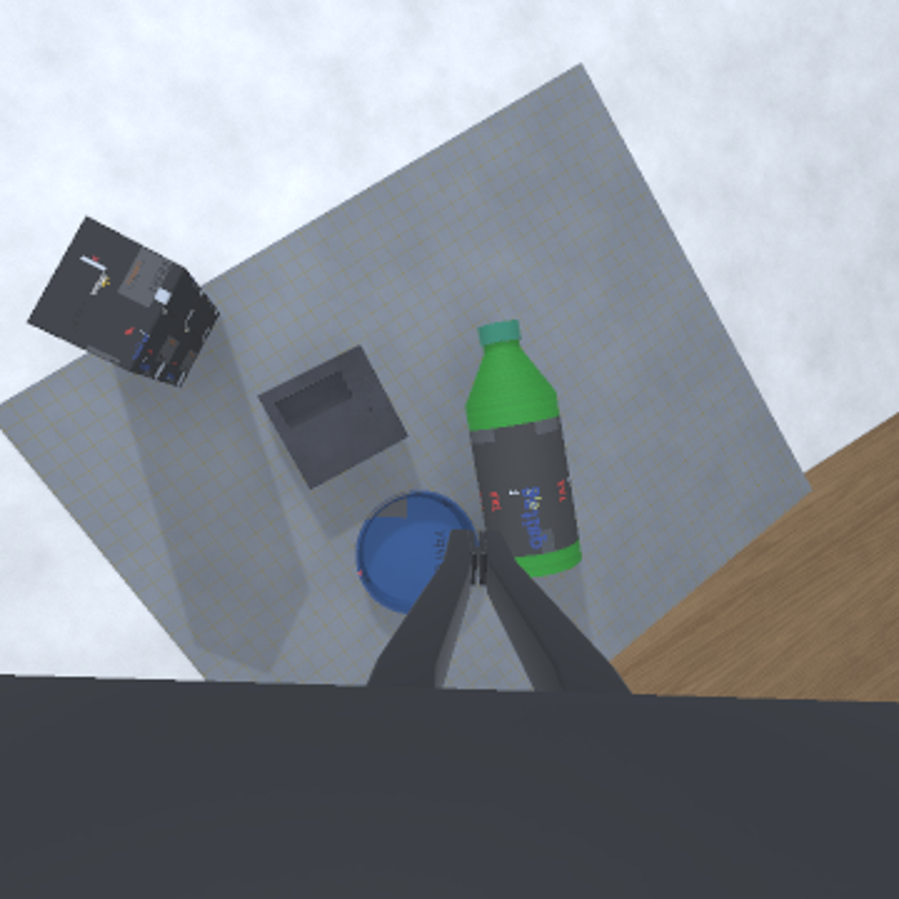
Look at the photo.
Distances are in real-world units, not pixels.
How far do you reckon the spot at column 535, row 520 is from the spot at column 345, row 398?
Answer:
155 millimetres
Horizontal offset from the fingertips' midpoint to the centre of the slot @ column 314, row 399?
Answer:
66 millimetres
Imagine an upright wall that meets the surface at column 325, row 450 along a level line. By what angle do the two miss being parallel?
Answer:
90°
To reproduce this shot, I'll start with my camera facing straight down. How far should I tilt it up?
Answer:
14°
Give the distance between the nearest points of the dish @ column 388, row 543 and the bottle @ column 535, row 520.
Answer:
7 millimetres
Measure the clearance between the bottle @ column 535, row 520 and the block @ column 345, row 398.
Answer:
43 millimetres
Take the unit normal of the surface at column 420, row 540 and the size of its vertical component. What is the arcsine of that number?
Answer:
90°
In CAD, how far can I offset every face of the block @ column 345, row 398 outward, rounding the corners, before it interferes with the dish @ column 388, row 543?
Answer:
33 millimetres
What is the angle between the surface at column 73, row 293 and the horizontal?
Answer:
0°
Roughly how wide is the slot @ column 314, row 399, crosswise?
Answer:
20 millimetres
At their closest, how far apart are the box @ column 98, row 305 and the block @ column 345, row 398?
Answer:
48 millimetres
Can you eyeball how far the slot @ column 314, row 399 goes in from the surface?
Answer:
10 millimetres
